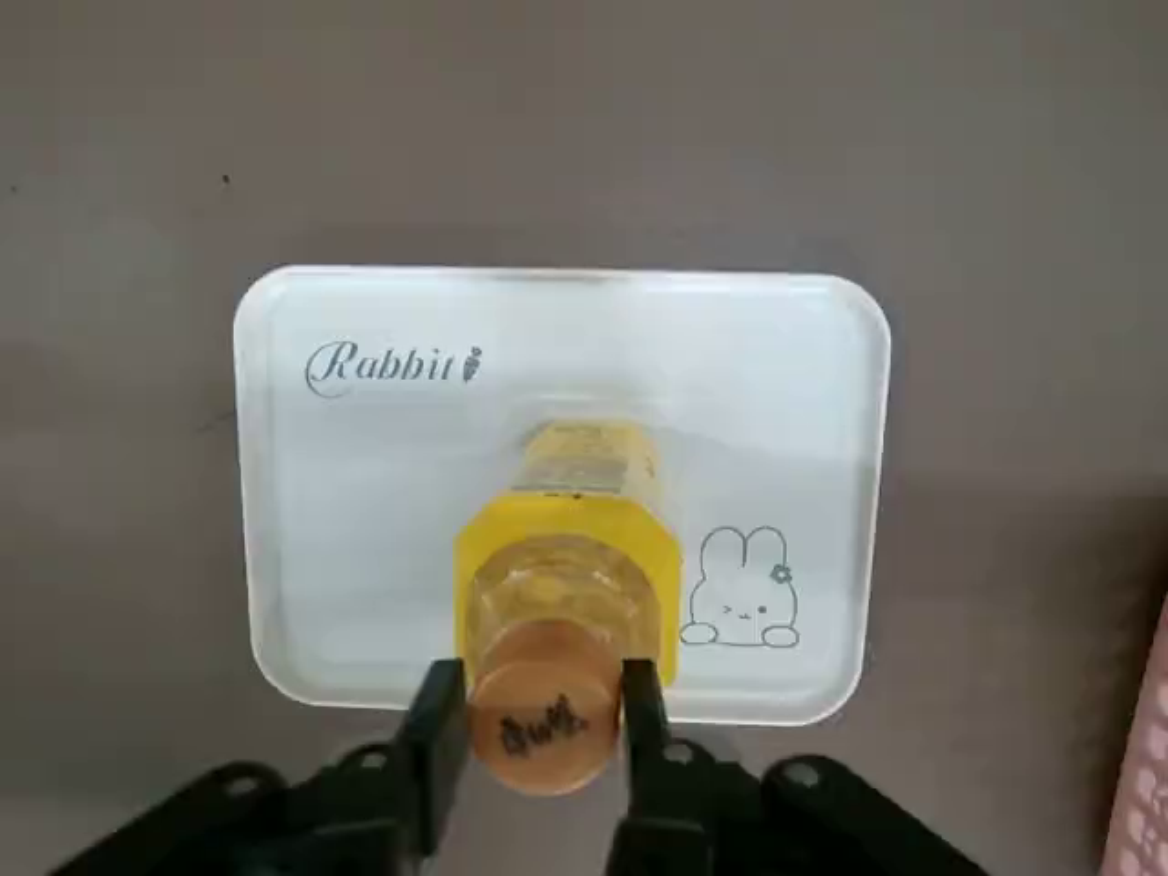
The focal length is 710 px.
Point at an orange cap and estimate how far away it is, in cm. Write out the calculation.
Pixel: (544, 698)
Edge pixels: (545, 621), (545, 794)
Apparent size = 794 - 621 = 173 px
Physical size ≈ 3.3 cm
Distance = focal length × physical size / apparent size = 710 × 3.3 / 173 = 13.5 cm
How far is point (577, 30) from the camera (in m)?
0.311
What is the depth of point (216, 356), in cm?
34.3
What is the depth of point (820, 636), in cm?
35.0
